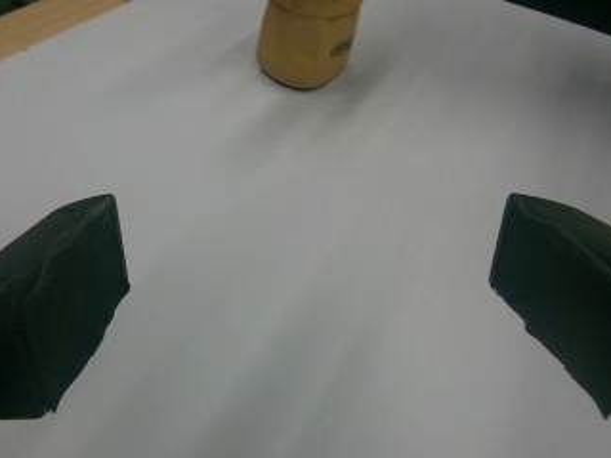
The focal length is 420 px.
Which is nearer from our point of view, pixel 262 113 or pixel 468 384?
pixel 468 384

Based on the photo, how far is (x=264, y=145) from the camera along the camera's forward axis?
297 mm

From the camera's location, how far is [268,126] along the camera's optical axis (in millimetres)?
311

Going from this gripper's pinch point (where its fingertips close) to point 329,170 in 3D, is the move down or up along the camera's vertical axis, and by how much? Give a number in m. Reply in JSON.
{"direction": "up", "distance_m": 0.043}

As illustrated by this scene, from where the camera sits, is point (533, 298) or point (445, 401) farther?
point (445, 401)

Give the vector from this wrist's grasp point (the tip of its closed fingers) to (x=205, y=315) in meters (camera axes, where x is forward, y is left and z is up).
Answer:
(0.100, 0.055, -0.043)

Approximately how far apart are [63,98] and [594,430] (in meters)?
0.387

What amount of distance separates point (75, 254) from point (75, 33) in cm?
37.1

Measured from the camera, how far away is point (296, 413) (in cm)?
19.0

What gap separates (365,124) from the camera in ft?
1.072

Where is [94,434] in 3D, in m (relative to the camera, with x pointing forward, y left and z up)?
(0.171, 0.091, -0.088)

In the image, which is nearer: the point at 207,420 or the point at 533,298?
the point at 533,298

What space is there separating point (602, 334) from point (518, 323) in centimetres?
18.6

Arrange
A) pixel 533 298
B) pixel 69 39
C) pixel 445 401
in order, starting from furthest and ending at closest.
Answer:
pixel 69 39
pixel 445 401
pixel 533 298

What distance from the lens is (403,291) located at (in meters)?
0.239

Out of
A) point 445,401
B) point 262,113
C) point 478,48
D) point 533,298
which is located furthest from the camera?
point 478,48

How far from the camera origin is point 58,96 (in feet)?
0.987

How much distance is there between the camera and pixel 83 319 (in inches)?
2.83

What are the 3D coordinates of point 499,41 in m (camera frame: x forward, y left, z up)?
(0.436, -0.198, 0.193)

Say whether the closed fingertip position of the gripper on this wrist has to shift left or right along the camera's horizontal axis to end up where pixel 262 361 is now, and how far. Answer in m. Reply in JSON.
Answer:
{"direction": "left", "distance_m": 0.024}

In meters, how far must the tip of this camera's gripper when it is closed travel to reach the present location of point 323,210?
0.156

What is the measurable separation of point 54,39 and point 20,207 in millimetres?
192

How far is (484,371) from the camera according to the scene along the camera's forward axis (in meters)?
0.217

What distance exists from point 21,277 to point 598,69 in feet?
1.718

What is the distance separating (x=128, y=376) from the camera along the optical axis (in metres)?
0.188

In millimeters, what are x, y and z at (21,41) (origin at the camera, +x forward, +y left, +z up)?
(366, 263, 175)

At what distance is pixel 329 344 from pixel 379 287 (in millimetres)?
47
